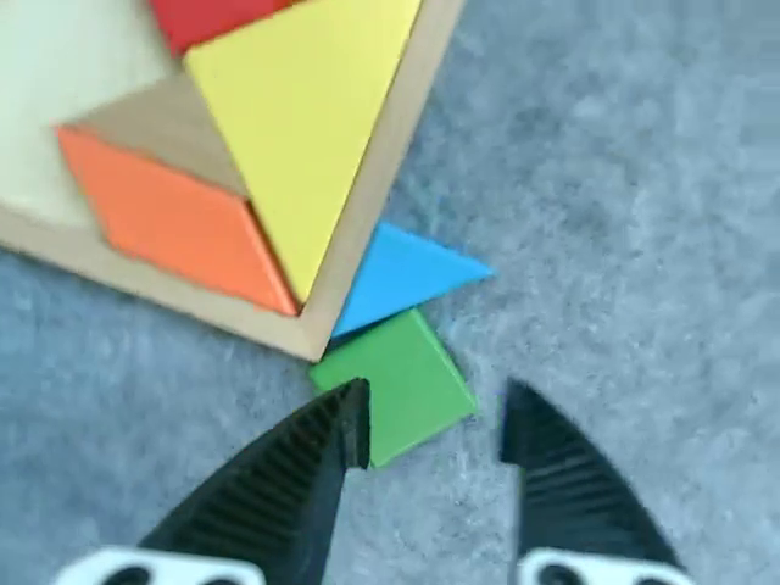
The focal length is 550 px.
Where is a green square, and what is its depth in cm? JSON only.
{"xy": [396, 384], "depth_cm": 15.3}
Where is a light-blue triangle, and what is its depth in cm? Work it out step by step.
Position in the image: (402, 274)
Edge pixels: (380, 224), (413, 305)
Size in pixels = √((413 − 380)² + (305 − 224)²) = 87 px
Real size ≈ 2.4 cm
Depth = focal length × real size / size in pixels = 550 × 2.4 / 87 = 15.2 cm
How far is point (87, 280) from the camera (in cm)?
15.3
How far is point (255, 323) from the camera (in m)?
0.15
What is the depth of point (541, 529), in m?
0.08
